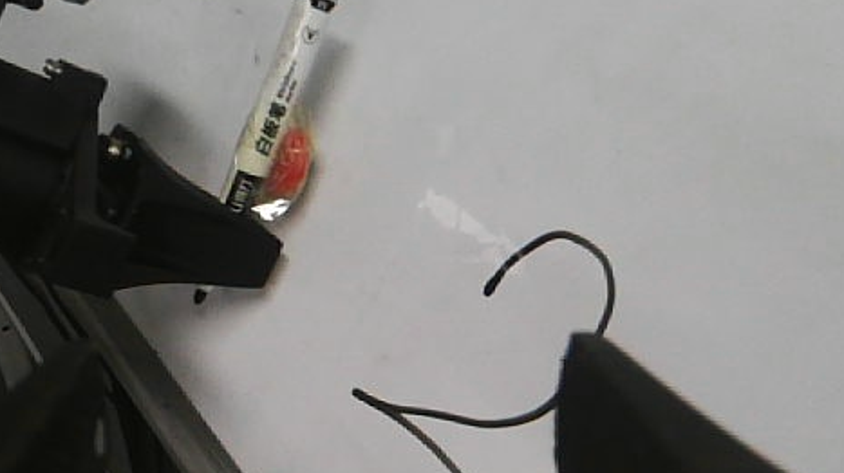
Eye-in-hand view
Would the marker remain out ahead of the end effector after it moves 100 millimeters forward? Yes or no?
yes

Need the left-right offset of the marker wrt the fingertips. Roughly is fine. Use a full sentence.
Centering the tool tip on the marker calls for a sideways translation of 26 millimeters left.

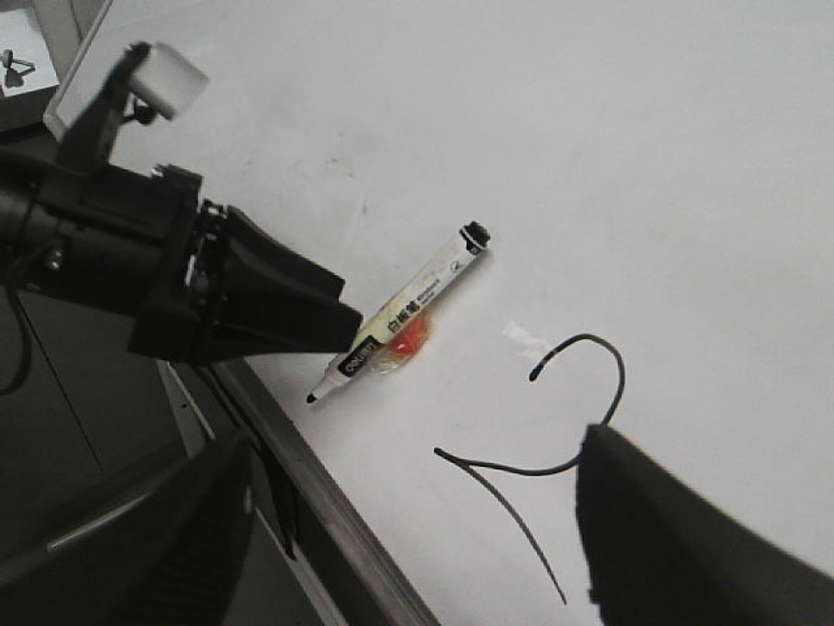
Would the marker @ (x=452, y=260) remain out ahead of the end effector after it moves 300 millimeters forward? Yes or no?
no

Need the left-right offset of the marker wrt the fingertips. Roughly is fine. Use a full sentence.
Centering the tool tip on the marker calls for a sideways translation of 18 millimeters right.

